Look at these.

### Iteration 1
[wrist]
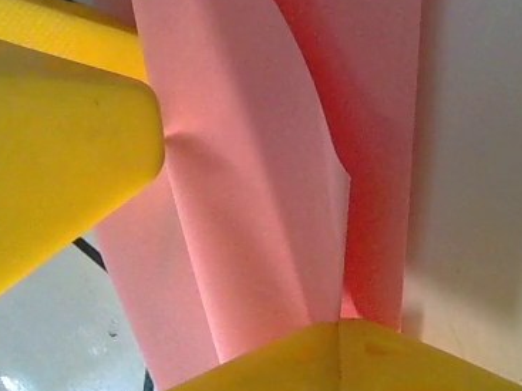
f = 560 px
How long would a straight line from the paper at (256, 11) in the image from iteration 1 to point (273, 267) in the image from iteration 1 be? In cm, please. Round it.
5


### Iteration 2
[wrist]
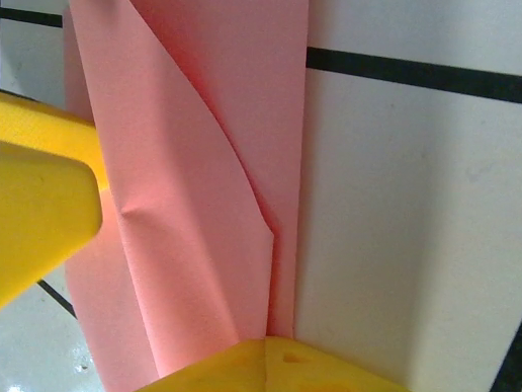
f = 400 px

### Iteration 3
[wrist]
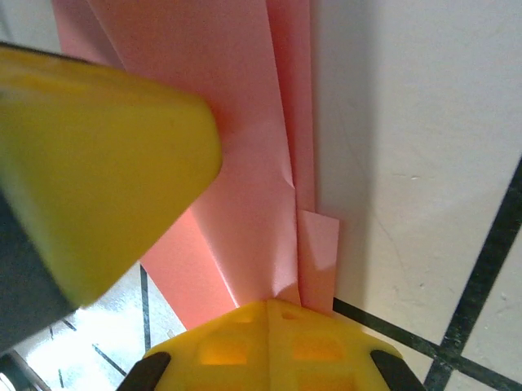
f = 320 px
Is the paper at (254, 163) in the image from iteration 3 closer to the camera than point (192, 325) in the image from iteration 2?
yes

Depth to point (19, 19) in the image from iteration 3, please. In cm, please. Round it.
12

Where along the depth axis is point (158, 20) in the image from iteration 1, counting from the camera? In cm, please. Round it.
11

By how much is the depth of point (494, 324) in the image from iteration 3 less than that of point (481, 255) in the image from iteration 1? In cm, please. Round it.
2

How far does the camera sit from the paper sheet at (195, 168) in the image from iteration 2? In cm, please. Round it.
10

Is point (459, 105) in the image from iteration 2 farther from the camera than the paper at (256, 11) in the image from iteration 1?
no

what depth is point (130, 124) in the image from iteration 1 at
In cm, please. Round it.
8

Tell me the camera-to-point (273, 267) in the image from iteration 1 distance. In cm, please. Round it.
11

